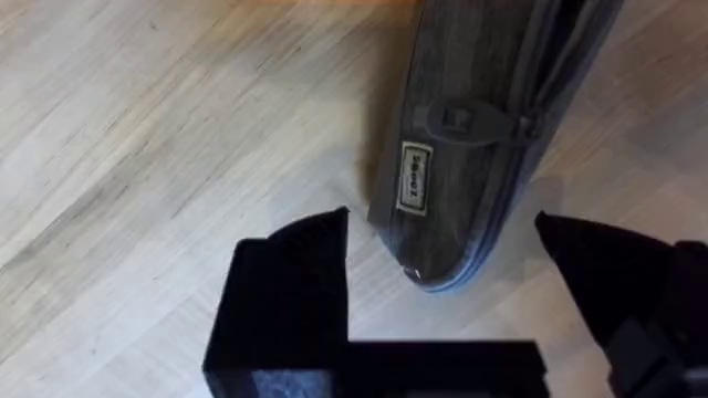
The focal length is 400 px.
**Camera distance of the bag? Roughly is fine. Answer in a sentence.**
From the lens, the bag is about 7 in away.

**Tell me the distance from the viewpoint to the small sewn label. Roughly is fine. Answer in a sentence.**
The range from the camera to the small sewn label is 8 in.

